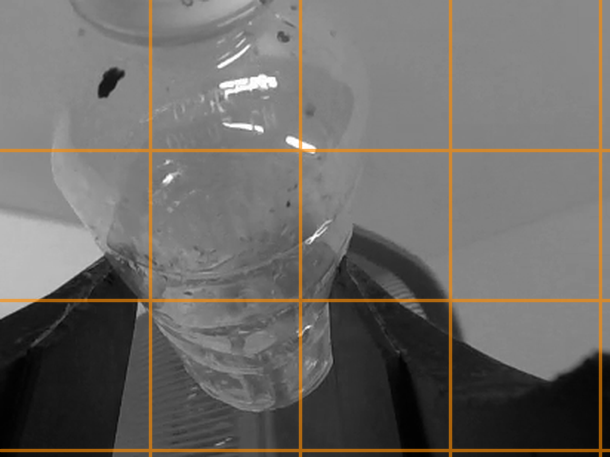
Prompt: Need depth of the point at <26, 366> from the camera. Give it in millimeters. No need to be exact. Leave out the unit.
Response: 85

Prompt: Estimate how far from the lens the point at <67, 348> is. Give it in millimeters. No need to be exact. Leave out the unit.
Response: 103

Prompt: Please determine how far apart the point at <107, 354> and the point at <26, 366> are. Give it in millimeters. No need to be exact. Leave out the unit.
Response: 46

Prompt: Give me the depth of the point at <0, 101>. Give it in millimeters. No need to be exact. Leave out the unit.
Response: 402

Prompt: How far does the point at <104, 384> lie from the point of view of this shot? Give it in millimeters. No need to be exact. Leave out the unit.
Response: 128

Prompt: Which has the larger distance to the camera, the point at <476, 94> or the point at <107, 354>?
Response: point at <476, 94>

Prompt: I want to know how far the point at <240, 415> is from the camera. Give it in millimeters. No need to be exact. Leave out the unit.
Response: 330

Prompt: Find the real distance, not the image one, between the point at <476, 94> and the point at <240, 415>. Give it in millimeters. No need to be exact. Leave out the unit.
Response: 329

